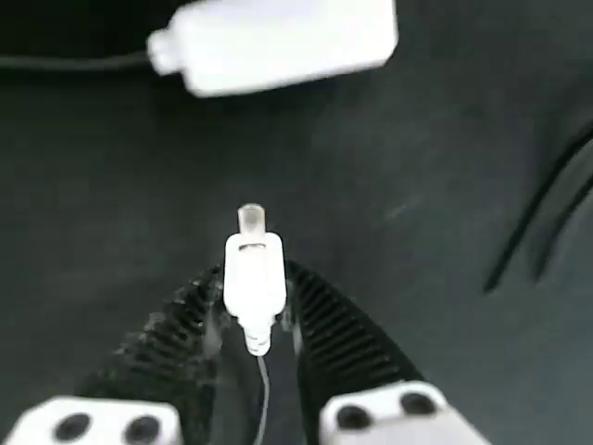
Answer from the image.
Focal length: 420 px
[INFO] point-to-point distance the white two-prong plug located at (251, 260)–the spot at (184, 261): 0.042 m.
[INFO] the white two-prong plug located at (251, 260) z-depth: 0.113 m.
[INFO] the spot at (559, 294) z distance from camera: 0.209 m.
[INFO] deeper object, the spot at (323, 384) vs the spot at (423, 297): The spot at (423, 297).
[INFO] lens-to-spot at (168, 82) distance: 0.121 m.
